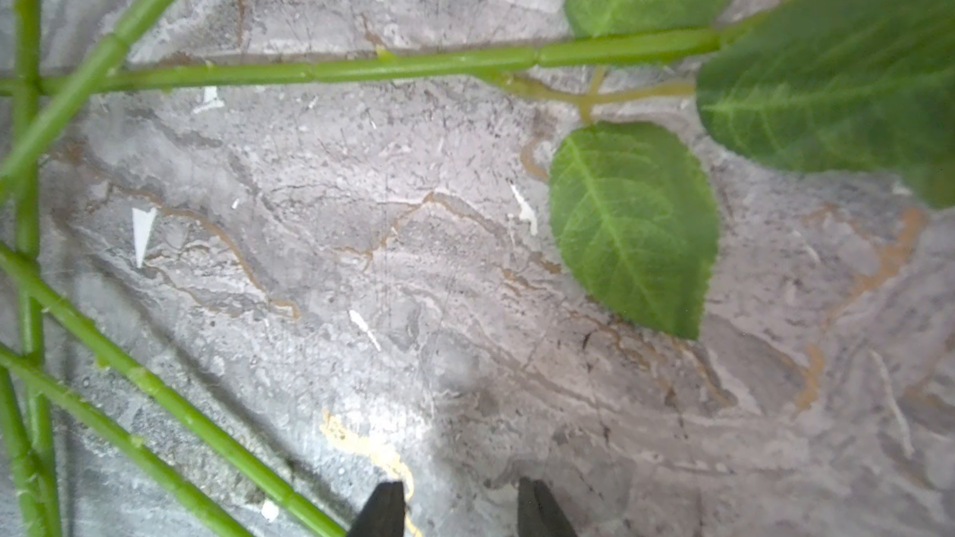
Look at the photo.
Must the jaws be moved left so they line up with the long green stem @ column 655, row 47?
no
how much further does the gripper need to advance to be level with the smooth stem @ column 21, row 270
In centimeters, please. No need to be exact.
~5 cm
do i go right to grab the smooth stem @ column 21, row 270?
no
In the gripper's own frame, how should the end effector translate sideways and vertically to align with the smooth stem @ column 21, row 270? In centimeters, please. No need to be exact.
14 cm to the left, 3 cm up
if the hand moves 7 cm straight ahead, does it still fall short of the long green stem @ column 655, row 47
no
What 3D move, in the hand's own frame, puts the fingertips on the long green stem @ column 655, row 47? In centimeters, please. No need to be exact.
4 cm to the right, 9 cm up, 4 cm forward
